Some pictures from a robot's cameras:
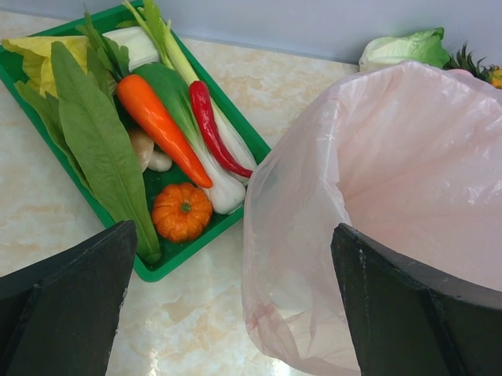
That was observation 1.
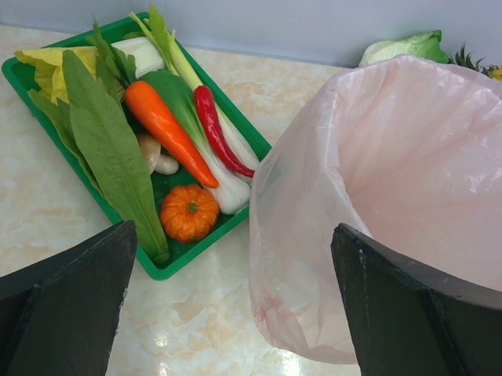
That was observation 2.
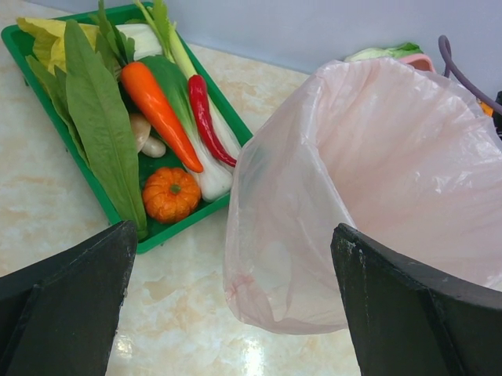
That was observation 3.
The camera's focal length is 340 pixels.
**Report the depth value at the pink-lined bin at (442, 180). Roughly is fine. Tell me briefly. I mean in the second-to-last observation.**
Depth: 356 millimeters.

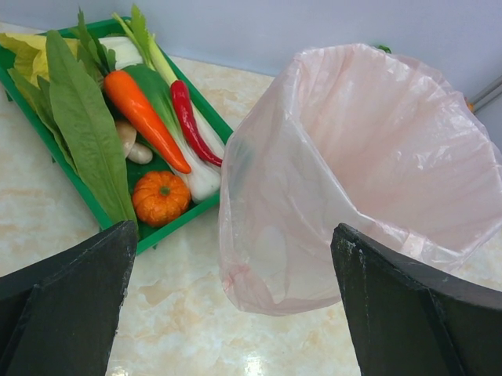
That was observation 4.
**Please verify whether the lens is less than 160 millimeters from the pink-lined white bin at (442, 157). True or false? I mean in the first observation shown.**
false

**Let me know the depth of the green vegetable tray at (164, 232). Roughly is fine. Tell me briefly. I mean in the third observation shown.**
410 millimeters from the camera.

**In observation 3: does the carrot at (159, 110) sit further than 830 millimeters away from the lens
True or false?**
false

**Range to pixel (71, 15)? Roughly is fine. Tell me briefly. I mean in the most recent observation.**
576 millimeters.

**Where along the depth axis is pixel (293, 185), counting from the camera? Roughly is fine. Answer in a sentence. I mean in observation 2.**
Its depth is about 267 millimeters.

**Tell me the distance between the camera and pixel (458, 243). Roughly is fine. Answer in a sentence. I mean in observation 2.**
It's 340 millimeters away.

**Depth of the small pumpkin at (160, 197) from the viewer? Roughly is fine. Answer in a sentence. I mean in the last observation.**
That's 441 millimeters.

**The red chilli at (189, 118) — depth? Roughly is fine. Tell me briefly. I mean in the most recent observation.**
Approximately 493 millimeters.

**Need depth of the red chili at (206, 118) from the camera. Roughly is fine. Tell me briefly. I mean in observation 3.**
Approximately 487 millimeters.

